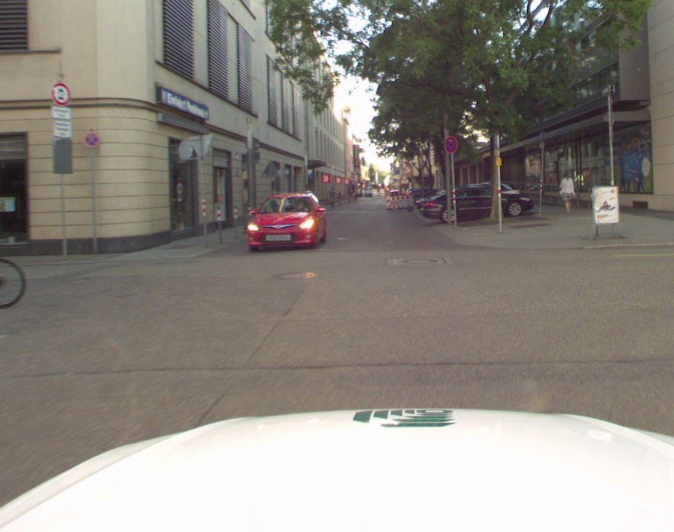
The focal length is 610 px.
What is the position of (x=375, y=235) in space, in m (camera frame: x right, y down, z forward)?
(1.38, -1.04, 20.72)

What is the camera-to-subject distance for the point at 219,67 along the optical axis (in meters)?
25.8

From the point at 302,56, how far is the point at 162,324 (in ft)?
59.0

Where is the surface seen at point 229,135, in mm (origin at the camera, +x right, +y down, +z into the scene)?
(-4681, -5796, 27167)

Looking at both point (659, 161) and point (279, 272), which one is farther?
point (659, 161)

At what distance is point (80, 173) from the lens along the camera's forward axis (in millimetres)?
17575

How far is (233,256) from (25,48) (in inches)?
474

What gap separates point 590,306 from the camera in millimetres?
7032

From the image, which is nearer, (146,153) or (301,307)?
(301,307)

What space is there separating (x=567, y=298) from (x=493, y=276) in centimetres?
193

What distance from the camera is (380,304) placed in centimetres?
763

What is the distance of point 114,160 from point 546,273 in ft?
42.3

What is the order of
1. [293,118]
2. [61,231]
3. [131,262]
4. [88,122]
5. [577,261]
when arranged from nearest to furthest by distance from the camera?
[577,261] → [131,262] → [88,122] → [61,231] → [293,118]

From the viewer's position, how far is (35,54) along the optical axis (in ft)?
56.4

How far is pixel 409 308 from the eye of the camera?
7393 millimetres

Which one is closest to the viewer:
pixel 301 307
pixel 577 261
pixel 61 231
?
pixel 301 307

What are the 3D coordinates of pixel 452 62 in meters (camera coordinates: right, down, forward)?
(4.51, -7.77, 22.39)

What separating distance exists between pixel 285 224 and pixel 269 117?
23.2 meters

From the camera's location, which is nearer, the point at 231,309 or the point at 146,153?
the point at 231,309

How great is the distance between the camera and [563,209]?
995 inches

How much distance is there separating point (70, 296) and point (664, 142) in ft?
65.6

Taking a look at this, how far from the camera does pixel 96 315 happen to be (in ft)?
27.0

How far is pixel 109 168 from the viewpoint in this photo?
17510mm
